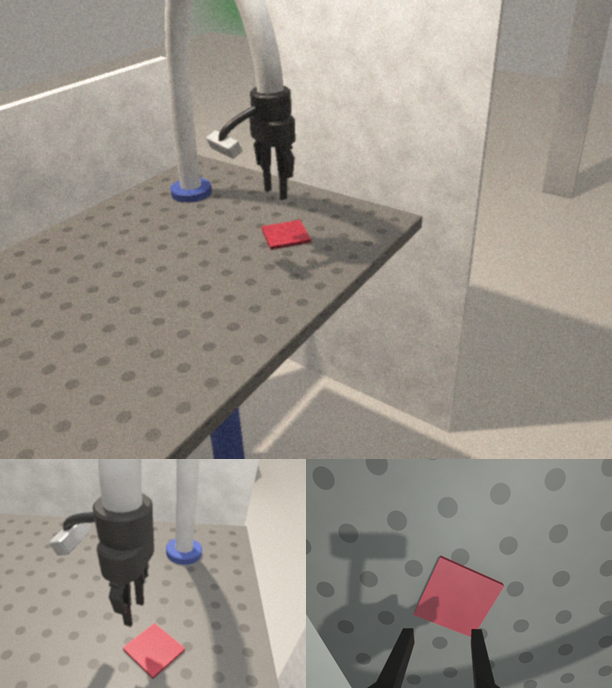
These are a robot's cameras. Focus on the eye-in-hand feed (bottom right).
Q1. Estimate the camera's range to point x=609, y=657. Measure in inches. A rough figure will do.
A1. 11 inches or so.

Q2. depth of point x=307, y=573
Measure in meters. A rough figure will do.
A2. Roughly 0.22 meters from the viewpoint.

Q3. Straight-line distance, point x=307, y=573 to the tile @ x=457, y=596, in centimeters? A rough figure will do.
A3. Estimated: 17 centimeters.

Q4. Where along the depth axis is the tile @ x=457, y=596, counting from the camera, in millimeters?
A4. I'd say 229 millimeters.

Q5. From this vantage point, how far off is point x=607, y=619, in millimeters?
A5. It's roughly 254 millimeters from the lens.

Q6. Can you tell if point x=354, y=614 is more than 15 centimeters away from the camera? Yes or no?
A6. Yes.

